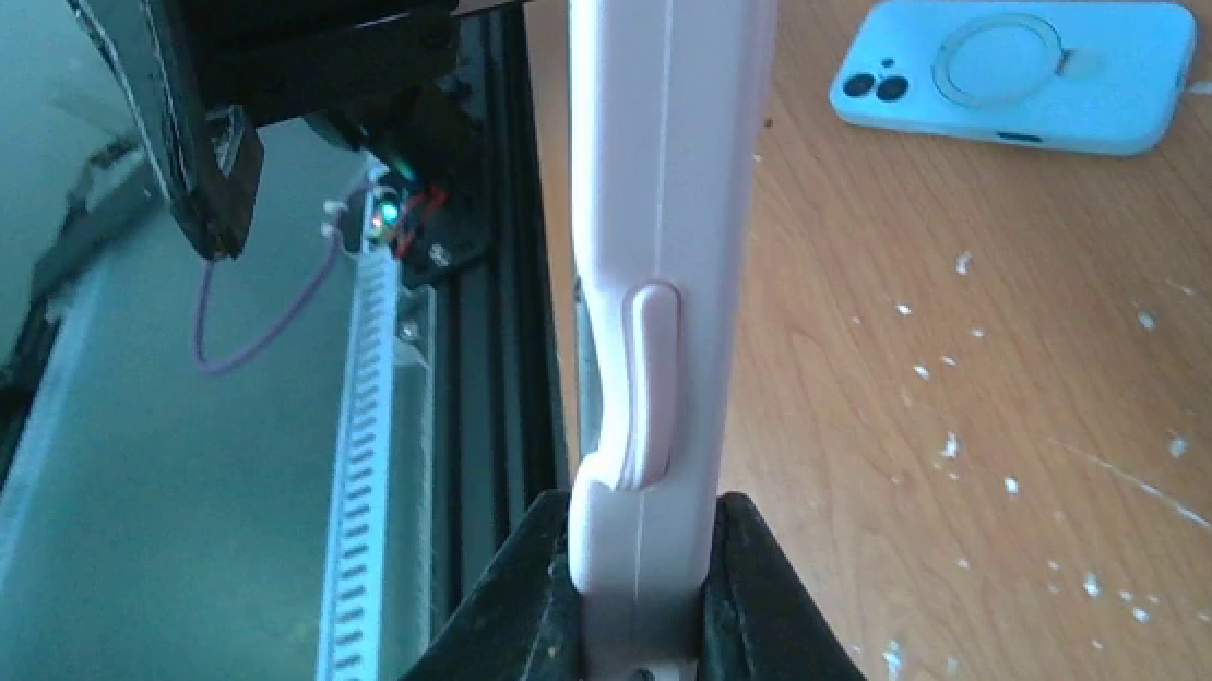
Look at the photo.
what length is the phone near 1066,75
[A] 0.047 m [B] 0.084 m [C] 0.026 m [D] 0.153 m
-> D
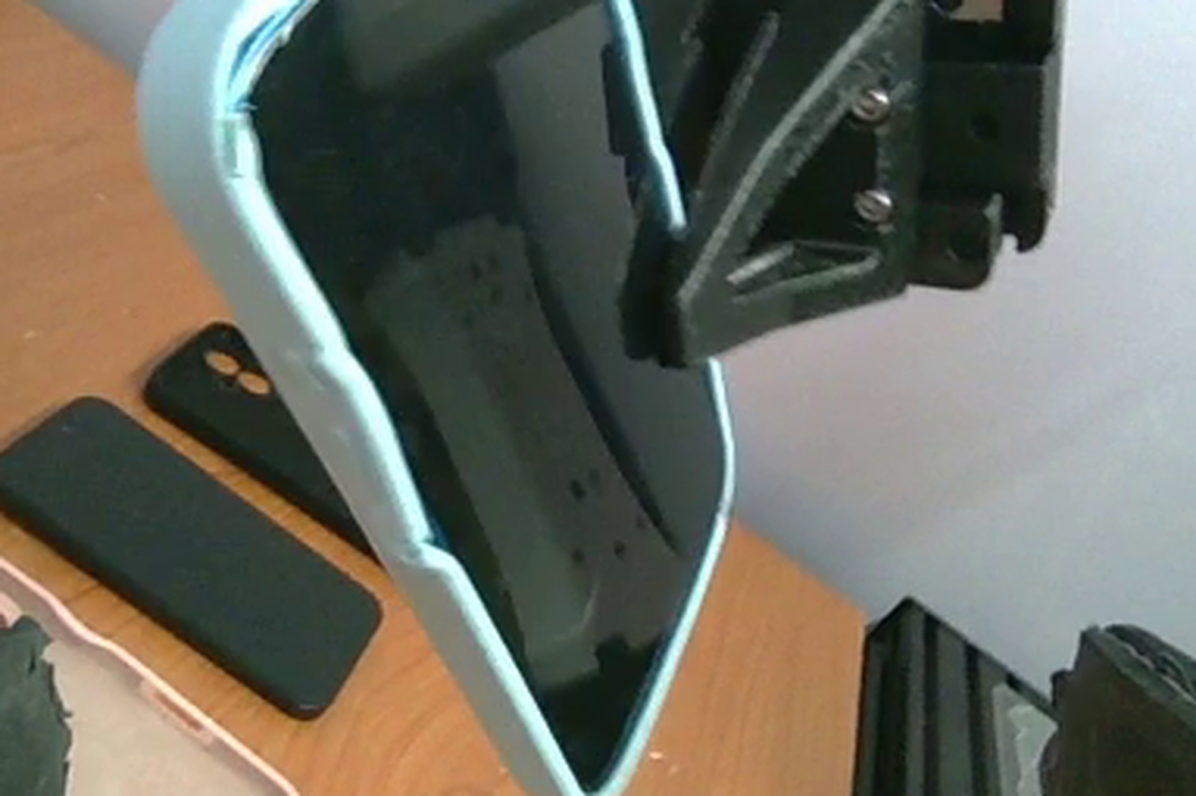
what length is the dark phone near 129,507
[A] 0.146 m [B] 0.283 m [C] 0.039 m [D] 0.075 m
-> A
